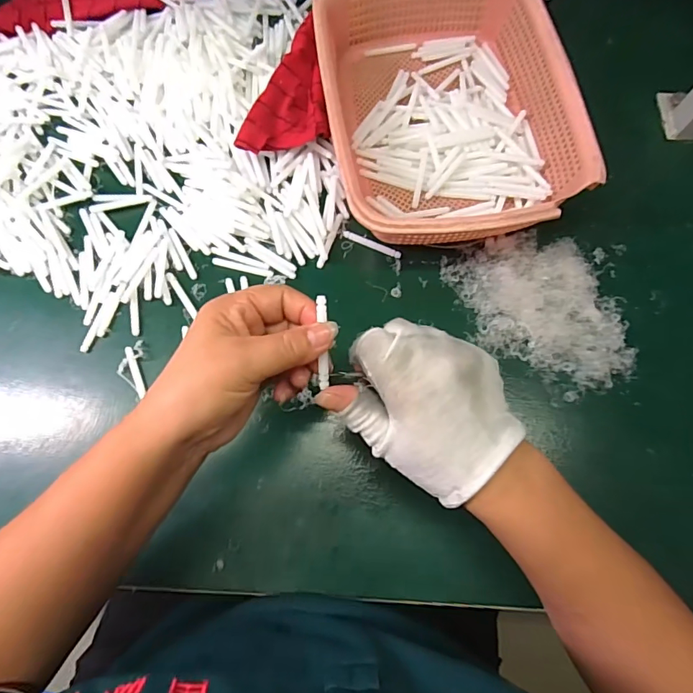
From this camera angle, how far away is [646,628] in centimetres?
27.6

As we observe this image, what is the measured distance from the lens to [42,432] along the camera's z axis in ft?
1.307

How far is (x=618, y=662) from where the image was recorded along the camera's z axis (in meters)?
0.276

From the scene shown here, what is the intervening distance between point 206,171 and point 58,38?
9.63 inches

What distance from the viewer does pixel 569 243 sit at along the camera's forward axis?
0.419 meters

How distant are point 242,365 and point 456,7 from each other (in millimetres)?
455

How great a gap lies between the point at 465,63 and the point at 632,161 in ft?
0.663

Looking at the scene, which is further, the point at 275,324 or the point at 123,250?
the point at 123,250

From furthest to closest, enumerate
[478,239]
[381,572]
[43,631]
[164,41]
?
[164,41], [478,239], [381,572], [43,631]

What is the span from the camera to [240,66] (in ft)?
1.572

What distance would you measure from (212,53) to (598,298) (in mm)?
466

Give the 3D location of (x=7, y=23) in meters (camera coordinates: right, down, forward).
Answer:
(-0.373, -0.356, 0.499)

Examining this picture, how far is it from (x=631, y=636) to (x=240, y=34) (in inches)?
24.70

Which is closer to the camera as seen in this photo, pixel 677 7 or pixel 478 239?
pixel 478 239

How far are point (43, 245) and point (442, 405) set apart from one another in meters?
0.405

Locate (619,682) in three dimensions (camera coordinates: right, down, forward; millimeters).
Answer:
(163, 199, 278)

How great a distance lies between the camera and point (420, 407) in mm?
272

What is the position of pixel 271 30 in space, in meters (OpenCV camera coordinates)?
(-0.085, -0.359, 0.509)

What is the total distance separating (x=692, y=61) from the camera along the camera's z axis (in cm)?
47.6

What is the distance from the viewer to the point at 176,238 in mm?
443

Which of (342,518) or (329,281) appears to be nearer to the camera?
(342,518)

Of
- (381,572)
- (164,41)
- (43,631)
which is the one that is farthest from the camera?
(164,41)

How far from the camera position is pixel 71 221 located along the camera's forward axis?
1.486 feet
